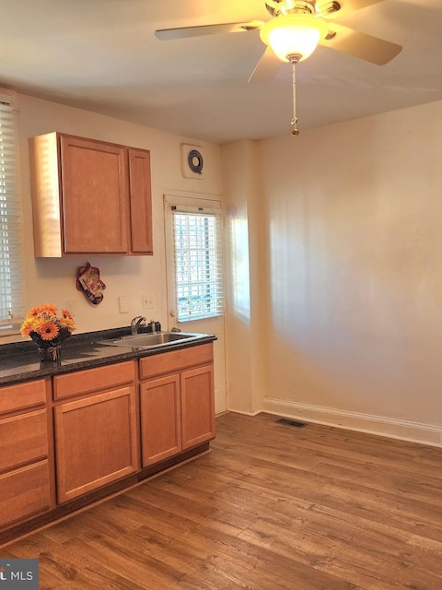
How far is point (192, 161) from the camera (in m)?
4.37
